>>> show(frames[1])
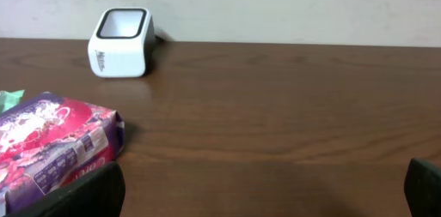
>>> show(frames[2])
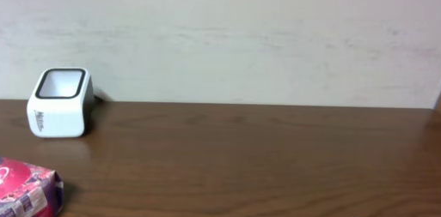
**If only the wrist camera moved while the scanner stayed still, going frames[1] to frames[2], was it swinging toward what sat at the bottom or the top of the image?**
the top

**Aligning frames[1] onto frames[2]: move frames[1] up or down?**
down

